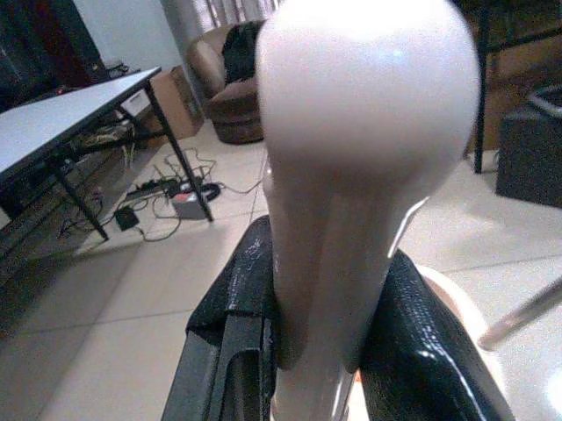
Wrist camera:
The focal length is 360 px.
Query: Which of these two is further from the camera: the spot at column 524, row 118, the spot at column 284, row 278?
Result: the spot at column 524, row 118
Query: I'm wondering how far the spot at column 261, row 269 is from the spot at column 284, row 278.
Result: 8 mm
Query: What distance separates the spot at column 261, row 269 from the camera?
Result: 68 mm
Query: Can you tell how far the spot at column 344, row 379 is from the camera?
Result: 77 mm
